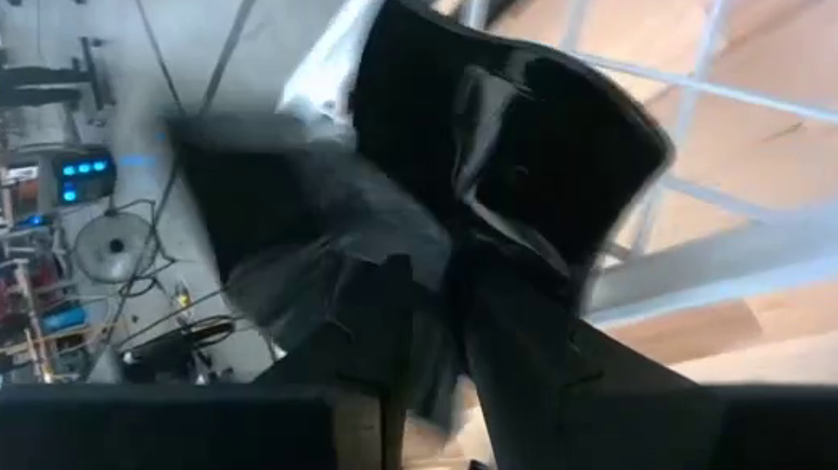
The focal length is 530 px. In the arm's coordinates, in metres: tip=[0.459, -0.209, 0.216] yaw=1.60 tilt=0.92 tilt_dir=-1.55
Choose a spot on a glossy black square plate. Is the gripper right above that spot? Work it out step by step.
Glossy black square plate: at (517, 151)
Spot straight below the gripper: (792, 134)
Gap right in the picture ≈ 0.005 m (measured parallel to the ground, though from here the point appears left of the landing spot)
Gap up in the picture ≈ 0.026 m (measured parallel to the ground, though from here the point appears below the landing spot)
Picture right, in the arm's axes = (cos(yaw), sin(yaw)) = (cos(1.60), sin(1.60)) = (-0.029, 1.000)
Picture up, in the arm's axes = (-sin(yaw), cos(yaw)) = (-1.000, -0.029)
Move = gap right × picture right + gap up × picture up = 0.005 × (-0.029, 1.000) + 0.026 × (-1.000, -0.029) = (-0.026, 0.004) m
New position = tip + move = (0.459, -0.209) + (-0.026, 0.004) = (0.433, -0.205) m
Length of the move = √((-0.026)² + 0.004²) = 0.026 m
Lined up (within 0.02 m)? 0.026 ≥ 0.02, so no
